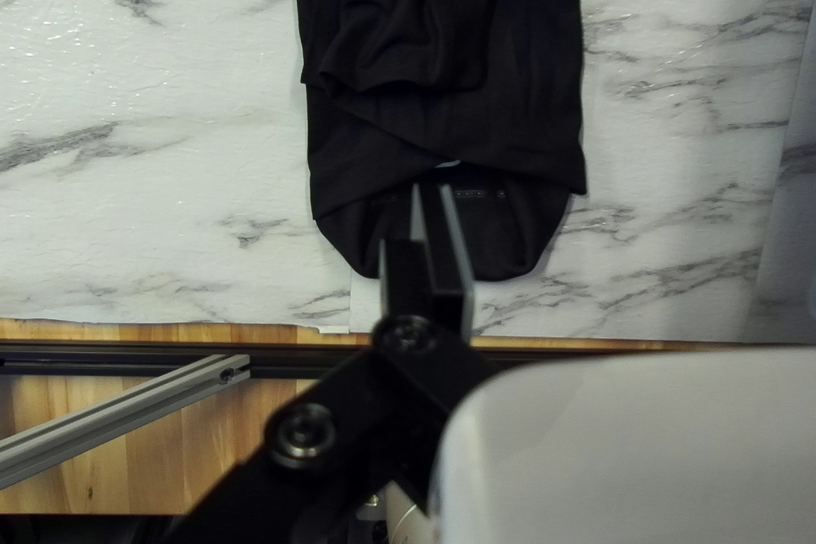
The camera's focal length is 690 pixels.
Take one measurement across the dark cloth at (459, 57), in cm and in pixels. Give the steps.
True size ~ 18.6 cm
Edge pixels: (304, 64), (581, 53)
Size in the image = sqrt((581 - 304)**2 + (64 - 53)**2) = 277 px
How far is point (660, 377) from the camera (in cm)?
7.7
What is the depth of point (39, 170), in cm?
48.8
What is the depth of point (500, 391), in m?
0.08
